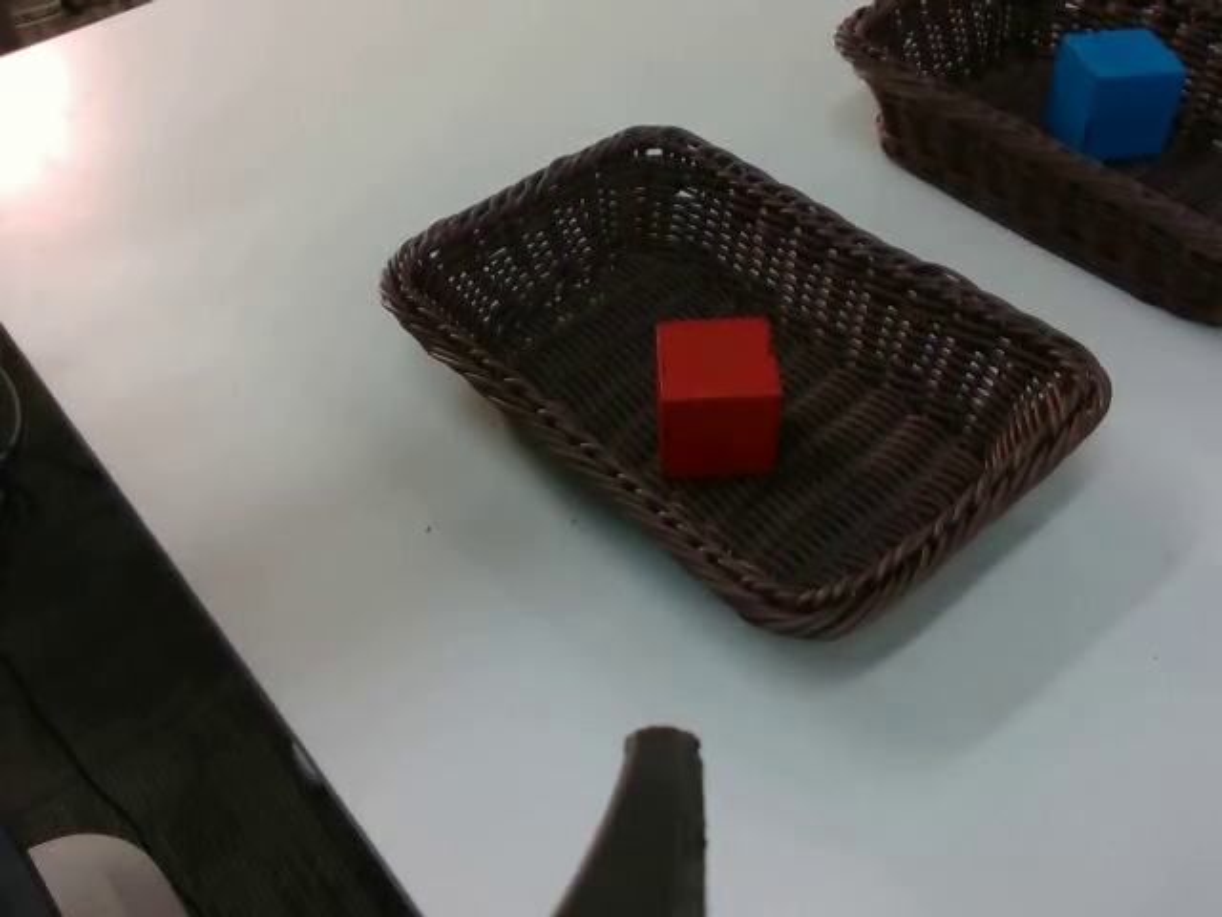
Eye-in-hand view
the red cube - width:
5.0 cm
the red cube distance from lens:
47.5 cm
